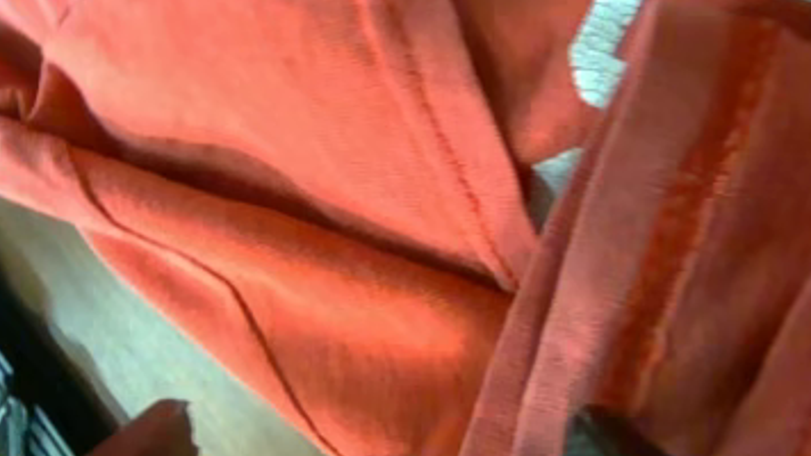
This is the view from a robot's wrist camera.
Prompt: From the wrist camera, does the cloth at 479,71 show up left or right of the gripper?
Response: right

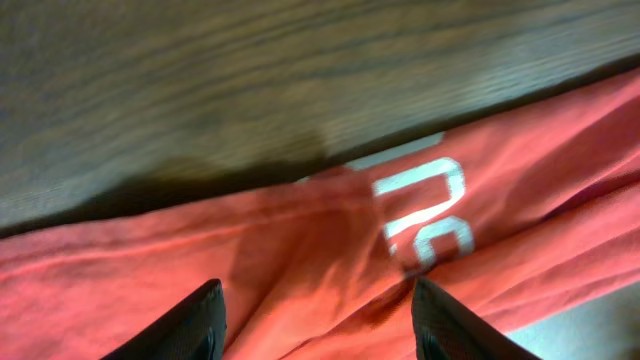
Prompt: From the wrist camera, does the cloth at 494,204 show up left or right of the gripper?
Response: right

